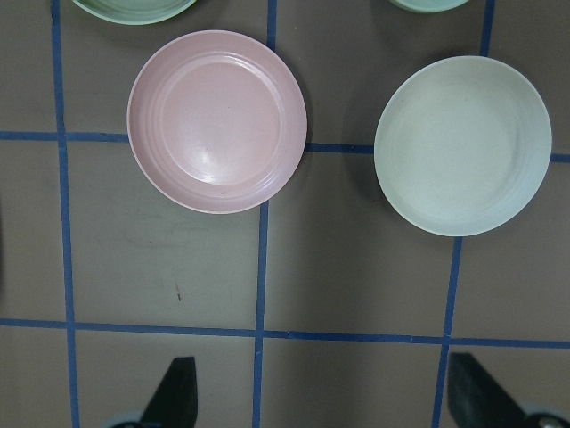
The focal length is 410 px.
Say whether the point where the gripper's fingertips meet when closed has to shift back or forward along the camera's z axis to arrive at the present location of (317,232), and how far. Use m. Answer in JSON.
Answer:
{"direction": "forward", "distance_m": 0.348}

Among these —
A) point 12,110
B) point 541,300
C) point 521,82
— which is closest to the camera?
point 521,82

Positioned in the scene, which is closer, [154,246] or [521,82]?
[521,82]

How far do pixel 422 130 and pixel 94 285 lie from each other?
441mm

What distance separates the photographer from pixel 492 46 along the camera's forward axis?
468 millimetres

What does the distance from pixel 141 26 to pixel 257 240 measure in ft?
0.914

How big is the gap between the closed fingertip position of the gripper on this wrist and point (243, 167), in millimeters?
353

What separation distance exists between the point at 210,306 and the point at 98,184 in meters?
0.202

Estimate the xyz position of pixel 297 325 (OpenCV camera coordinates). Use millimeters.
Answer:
(12, 140, 529)

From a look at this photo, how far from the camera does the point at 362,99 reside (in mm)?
479

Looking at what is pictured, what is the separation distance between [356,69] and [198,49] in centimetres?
17.9

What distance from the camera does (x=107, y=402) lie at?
547 millimetres

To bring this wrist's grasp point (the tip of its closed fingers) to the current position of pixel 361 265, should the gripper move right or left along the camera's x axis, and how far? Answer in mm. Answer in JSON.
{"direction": "right", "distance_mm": 80}

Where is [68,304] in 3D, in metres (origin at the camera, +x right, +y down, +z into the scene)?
(-0.277, 0.112, 0.522)

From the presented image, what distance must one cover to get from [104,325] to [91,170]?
19.6 centimetres

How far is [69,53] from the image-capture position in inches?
18.41

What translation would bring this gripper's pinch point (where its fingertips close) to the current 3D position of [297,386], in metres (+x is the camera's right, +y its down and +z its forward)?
(0.000, 0.168, 0.384)

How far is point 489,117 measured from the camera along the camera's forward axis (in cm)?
47.5

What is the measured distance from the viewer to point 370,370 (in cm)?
54.1

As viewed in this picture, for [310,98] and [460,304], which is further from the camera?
[460,304]

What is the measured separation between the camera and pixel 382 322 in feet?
1.735

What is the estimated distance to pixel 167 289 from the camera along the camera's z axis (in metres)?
0.519

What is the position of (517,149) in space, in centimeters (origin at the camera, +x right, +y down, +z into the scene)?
(26.8, -7.7, 48.0)

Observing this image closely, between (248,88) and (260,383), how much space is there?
0.373 metres

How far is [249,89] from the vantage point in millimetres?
473

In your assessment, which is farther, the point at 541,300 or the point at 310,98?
the point at 541,300

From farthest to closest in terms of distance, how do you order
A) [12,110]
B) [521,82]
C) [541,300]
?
1. [541,300]
2. [12,110]
3. [521,82]
